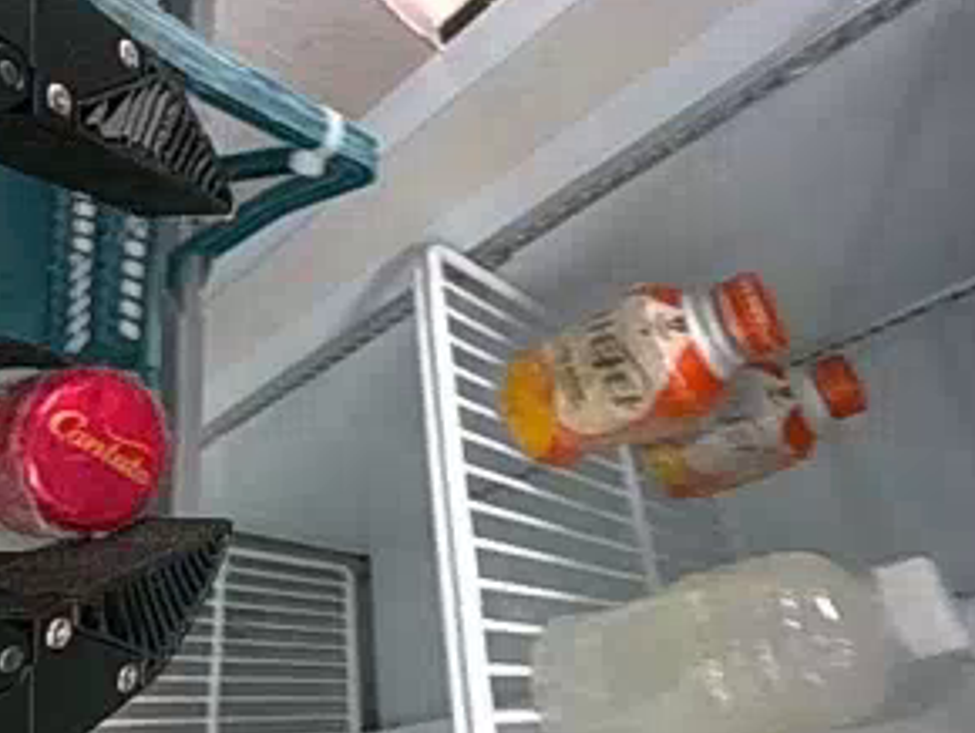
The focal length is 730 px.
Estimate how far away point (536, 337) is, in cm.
44.1
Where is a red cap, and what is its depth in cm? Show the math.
Position in the image: (741, 294)
Edge pixels: (738, 278), (766, 357)
Size in the image = √((766 - 738)² + (357 - 278)²) = 84 px
True size ≈ 3.7 cm
Distance from the camera = focal length · true size / size in the image = 730 · 3.7 / 84 = 32.2 cm
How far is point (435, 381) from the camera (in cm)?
34.1
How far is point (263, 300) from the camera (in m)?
0.434
